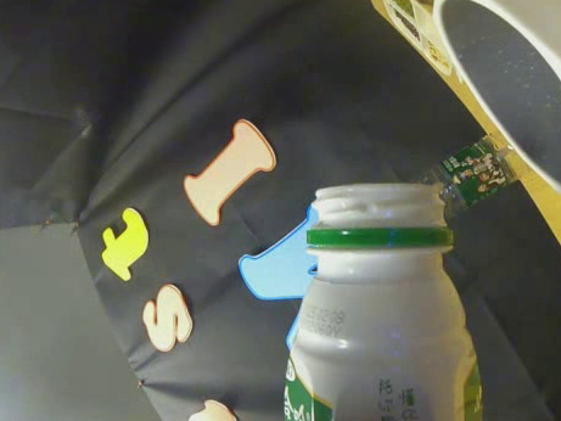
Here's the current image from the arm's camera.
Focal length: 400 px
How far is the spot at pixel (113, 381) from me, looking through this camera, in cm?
135.5cm

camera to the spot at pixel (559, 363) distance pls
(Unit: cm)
55.5cm

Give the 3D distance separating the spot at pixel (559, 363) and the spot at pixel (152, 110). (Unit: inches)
47.3in

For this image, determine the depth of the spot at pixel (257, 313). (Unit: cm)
93.6cm

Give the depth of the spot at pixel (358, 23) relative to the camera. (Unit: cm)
83.4cm

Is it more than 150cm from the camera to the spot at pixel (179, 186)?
No

